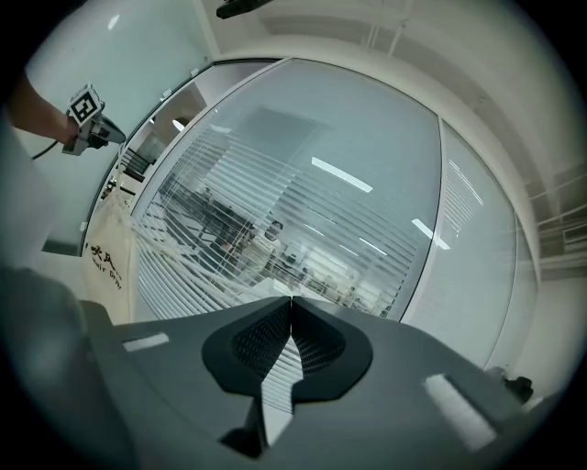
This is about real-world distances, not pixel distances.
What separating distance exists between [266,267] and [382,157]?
1.764 ft

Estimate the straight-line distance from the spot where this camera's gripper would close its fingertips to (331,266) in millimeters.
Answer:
278

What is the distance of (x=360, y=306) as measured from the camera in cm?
33.2

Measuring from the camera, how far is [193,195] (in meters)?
0.431

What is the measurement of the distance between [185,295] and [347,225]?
544 millimetres

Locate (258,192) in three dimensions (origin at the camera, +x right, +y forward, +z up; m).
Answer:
(-0.114, 0.418, 0.121)

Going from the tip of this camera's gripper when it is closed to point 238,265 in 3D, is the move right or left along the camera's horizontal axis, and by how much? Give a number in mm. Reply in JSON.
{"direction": "left", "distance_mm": 155}

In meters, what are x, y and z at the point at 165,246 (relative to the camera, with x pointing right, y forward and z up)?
(-0.465, 0.391, -0.056)

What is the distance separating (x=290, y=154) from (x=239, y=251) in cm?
35.2

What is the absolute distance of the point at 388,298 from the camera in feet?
1.076

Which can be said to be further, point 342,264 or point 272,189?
point 272,189

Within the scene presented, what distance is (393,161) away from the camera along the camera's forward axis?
40.8cm

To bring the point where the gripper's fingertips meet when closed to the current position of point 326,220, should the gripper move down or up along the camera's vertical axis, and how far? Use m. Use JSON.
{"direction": "up", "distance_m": 0.082}

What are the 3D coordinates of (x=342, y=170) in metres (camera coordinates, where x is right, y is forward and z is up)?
(0.154, 0.413, 0.195)

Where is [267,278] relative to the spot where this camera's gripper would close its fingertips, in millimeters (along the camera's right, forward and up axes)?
(-67, 256, -77)

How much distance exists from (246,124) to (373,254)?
2.213 feet

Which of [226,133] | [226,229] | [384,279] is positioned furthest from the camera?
[226,133]

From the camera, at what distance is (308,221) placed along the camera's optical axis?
0.390m

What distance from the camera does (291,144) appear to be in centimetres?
44.3

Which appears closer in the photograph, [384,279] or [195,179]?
[384,279]

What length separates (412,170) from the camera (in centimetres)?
39.7

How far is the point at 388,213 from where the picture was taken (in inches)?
14.82

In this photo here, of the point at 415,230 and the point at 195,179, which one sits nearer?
the point at 415,230

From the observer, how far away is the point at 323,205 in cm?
39.6

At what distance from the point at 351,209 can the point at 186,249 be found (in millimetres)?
539

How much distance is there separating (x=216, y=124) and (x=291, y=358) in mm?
923

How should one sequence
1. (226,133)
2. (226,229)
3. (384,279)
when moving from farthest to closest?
(226,133)
(226,229)
(384,279)
